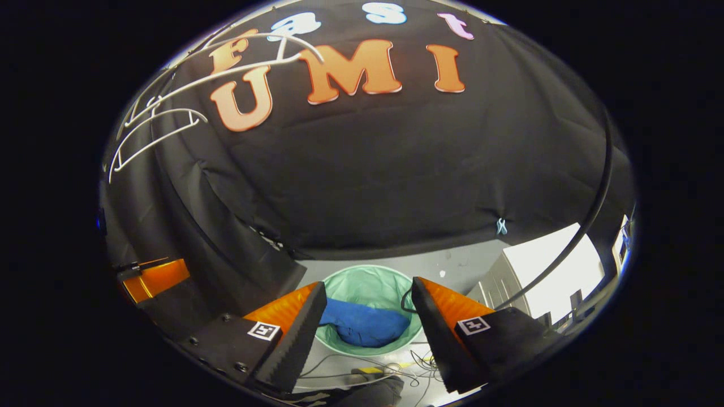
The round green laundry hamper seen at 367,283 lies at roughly 0.696 metres from the camera.
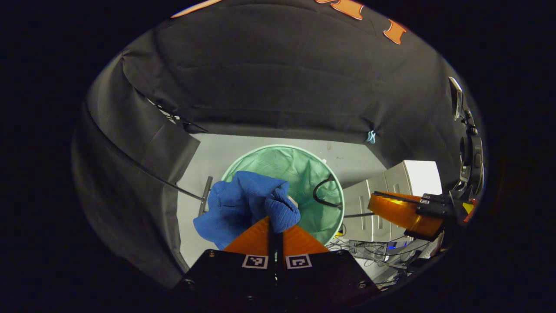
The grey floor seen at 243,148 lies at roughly 0.974 metres from the camera.
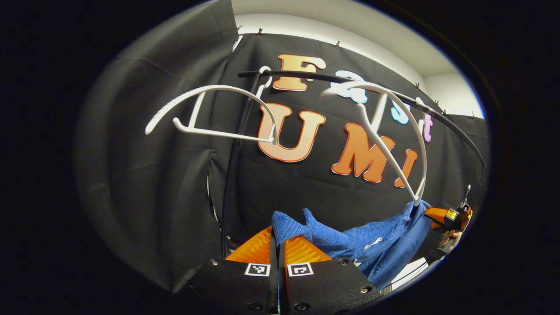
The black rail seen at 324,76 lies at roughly 0.212 metres from the camera.
